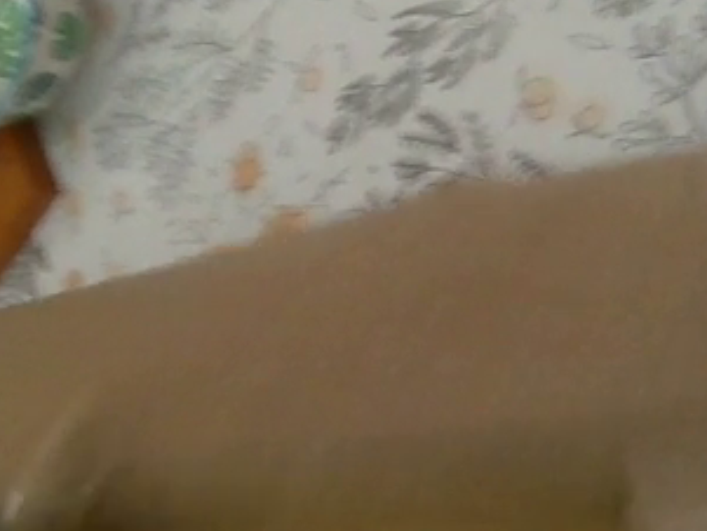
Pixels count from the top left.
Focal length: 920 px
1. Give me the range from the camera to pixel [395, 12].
12.9 inches
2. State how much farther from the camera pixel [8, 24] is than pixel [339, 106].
5.4 inches
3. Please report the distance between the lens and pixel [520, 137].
11.6 inches
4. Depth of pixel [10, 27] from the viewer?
18.9 inches
